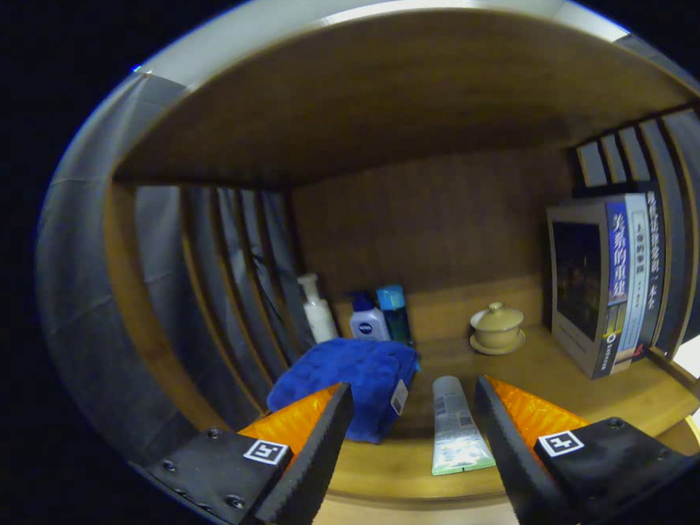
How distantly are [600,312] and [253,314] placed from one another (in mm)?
453

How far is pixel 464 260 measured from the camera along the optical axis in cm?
41.3

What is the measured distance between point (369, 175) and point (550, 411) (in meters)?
0.452

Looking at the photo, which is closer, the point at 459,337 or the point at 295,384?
the point at 295,384

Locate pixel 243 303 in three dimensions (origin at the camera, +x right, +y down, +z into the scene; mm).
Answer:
(-152, 61, 342)

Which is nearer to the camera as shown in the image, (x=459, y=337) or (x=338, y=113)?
(x=338, y=113)

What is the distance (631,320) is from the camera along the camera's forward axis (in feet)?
0.507

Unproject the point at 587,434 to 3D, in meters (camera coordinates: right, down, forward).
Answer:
(0.075, 0.067, 0.039)

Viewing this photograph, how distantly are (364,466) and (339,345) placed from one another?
0.710ft

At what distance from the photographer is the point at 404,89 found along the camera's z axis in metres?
0.172

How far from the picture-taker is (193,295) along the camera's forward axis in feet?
0.887

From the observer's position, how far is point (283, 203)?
483 millimetres

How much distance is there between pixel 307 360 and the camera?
35.8 cm

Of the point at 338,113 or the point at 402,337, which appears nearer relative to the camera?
the point at 338,113

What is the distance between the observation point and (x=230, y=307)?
0.320 m

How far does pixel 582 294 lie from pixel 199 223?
1.639ft

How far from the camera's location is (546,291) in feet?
1.216
